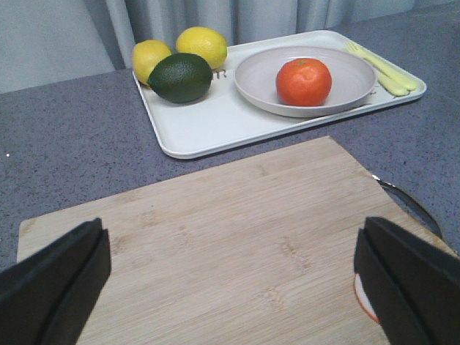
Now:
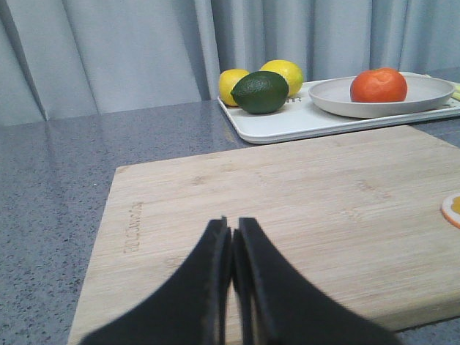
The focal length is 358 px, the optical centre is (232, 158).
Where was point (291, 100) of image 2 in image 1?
[215, 75]
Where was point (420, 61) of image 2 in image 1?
[346, 10]
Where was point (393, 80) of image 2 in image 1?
[318, 78]
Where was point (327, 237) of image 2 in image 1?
[251, 339]
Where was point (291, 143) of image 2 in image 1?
[216, 170]
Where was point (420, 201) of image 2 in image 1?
[336, 272]
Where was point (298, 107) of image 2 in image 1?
[223, 89]
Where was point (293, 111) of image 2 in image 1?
[218, 97]
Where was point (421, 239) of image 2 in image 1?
[335, 333]
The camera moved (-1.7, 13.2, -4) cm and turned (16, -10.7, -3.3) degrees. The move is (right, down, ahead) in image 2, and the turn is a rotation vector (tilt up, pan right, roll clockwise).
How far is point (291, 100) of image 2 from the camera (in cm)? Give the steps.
Match in image 1: (215, 75)
Lens distortion: small
Without the rotation = (215, 75) rotated by (-16, 10.7, 3.3) degrees = (284, 177)
Shift in y = 177 − 100 = 77 px
Pixels from centre = 177 − 158 = 19 px
Depth = (focal length × move down − pixels from centre × move ahead) ÷ shift = (358 × 13.2 − 19 × (-4)) ÷ 77 = (4725.6 − (-76)) ÷ 77 = 4801.6 ÷ 77 = 62.4 cm
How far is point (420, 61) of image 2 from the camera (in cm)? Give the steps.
Match in image 1: (346, 10)
Lens distortion: small
Without the rotation = (346, 10) rotated by (-16, 10.7, 3.3) degrees = (420, 119)
Shift in y = 119 − 61 = 58 px
Pixels from centre = 119 − 158 = -39 px
Depth = (focal length × move down − pixels from centre × move ahead) ÷ shift = (358 × 13.2 − (-39) × (-4)) ÷ 58 = (4725.6 − 156) ÷ 58 = 4569.6 ÷ 58 = 78.8 cm
